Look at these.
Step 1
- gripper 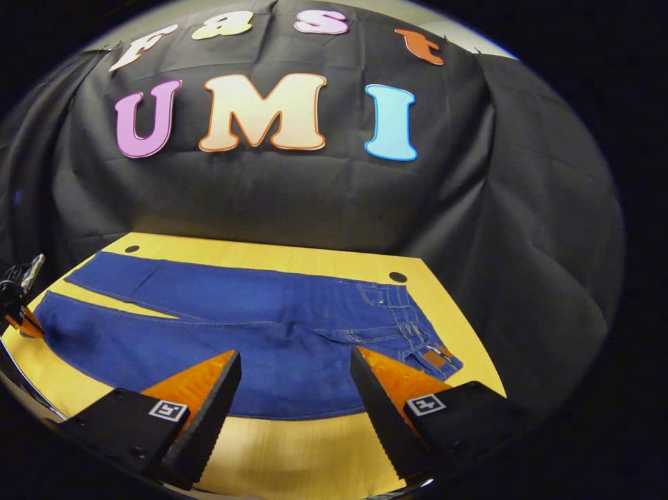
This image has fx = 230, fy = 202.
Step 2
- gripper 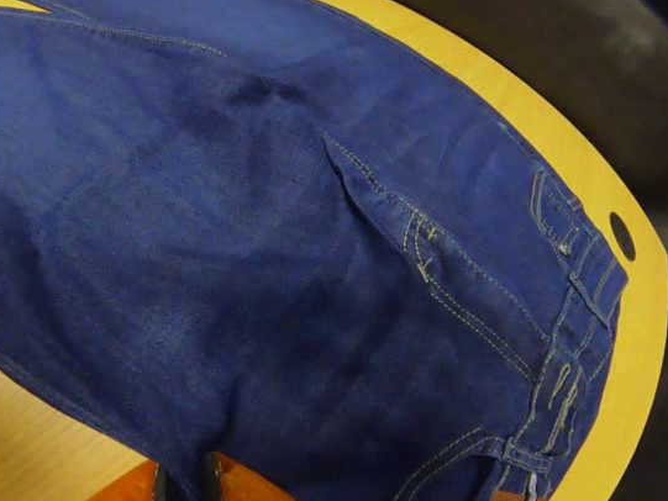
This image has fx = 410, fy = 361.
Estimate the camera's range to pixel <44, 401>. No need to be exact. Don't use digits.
one hundred fifteen millimetres

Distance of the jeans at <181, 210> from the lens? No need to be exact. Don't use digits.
one hundred sixty-four millimetres

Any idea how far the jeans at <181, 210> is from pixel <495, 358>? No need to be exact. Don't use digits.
one hundred seventy-four millimetres

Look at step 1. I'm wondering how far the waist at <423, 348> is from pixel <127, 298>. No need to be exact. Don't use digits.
six hundred thirty-three millimetres

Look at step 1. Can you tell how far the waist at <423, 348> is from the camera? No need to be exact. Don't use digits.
three hundred fifty-nine millimetres

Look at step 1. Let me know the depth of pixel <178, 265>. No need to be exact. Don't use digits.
four hundred ninety millimetres

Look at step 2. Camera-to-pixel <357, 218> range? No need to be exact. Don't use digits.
one hundred ninety-one millimetres

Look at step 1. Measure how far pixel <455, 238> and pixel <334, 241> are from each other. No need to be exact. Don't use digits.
four hundred ninety-nine millimetres

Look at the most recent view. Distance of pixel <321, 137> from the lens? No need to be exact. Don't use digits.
two hundred nine millimetres

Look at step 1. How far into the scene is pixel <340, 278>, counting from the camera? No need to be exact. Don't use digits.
five hundred seventy-three millimetres

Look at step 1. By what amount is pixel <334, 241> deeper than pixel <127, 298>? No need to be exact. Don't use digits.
four hundred fourteen millimetres

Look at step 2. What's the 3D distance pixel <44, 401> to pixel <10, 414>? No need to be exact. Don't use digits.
twenty millimetres

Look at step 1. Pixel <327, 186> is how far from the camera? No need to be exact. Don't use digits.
six hundred thirty-nine millimetres

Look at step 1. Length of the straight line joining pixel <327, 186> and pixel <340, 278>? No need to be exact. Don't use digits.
three hundred seven millimetres

